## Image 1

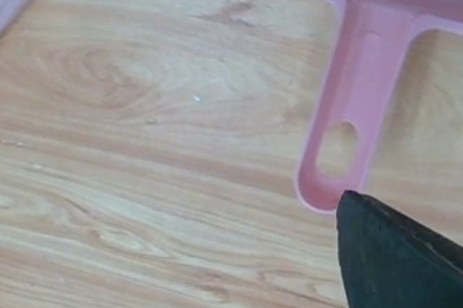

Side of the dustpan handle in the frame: right.
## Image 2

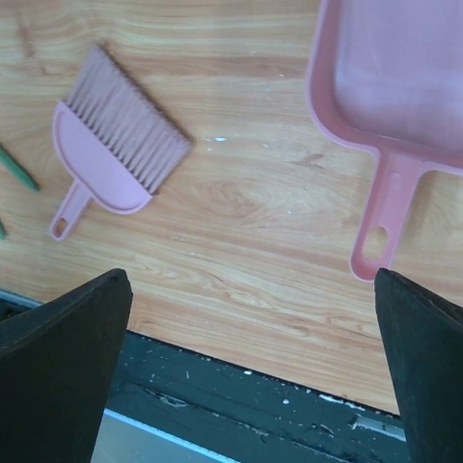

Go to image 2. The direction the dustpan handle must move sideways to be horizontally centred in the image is left.
